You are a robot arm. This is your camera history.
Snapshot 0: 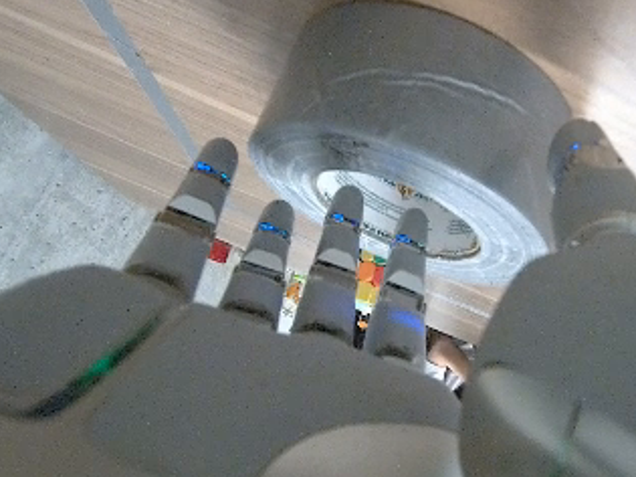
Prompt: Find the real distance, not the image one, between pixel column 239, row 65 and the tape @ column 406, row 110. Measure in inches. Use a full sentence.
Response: Taking depth into account, pixel column 239, row 65 and the tape @ column 406, row 110 are 5.3 in apart.

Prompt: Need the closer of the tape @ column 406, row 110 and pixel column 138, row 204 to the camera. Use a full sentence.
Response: In this photo, of the tape @ column 406, row 110 and pixel column 138, row 204, the one closer to the camera is the tape @ column 406, row 110.

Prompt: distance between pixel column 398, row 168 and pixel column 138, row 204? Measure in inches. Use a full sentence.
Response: The 3D distance between pixel column 398, row 168 and pixel column 138, row 204 comes to 31.8 in.

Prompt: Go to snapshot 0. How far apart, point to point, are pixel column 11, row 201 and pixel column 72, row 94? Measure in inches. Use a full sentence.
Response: The direct distance between pixel column 11, row 201 and pixel column 72, row 94 works out to 10.0 in.

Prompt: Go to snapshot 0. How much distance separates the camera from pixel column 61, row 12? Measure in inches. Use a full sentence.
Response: The depth of pixel column 61, row 12 is 11.4 in.

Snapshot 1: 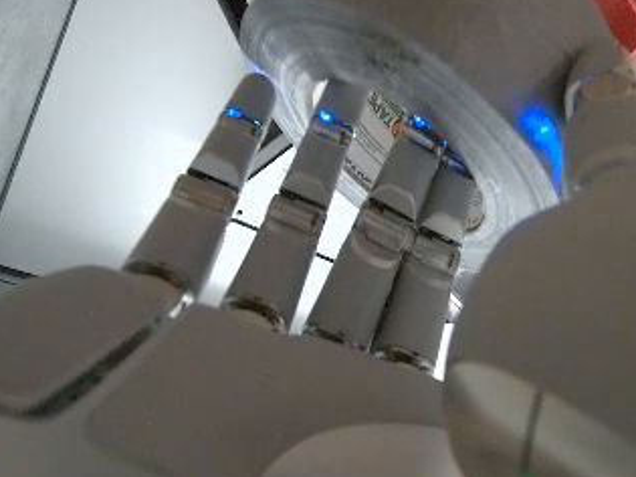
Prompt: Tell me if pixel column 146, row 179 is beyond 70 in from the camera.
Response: Yep.

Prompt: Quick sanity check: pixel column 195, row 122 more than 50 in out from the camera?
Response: Yep.

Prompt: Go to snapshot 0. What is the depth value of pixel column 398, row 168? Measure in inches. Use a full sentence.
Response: The photo places pixel column 398, row 168 at a depth of 5.9 in.

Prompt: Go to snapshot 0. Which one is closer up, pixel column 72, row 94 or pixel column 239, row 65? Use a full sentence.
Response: In the depth comparison of pixel column 72, row 94 and pixel column 239, row 65, the closer one is pixel column 239, row 65.

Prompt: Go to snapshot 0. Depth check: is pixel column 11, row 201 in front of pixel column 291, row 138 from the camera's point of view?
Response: Nope.

